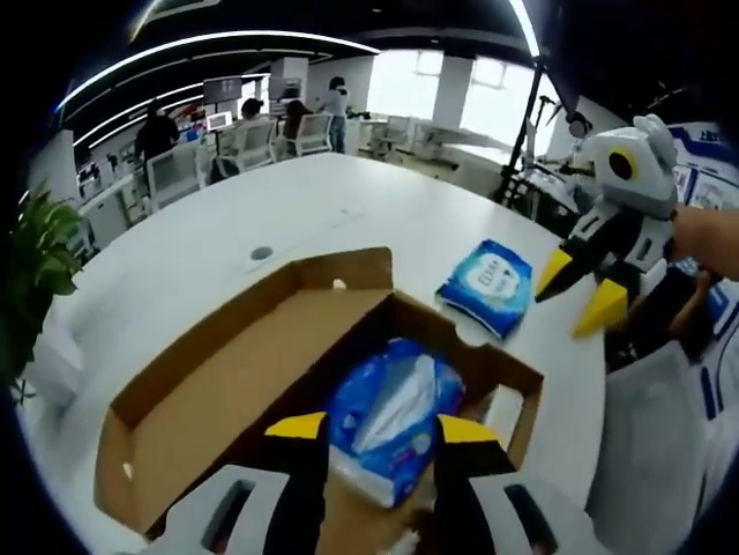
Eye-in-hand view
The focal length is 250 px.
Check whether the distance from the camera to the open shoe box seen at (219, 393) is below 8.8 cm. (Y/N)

N.

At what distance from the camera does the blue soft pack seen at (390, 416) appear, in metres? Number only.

0.173

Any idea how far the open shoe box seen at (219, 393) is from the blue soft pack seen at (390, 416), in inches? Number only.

5.4

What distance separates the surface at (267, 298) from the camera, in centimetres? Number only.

27.4

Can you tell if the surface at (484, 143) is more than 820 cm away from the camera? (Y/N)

N.

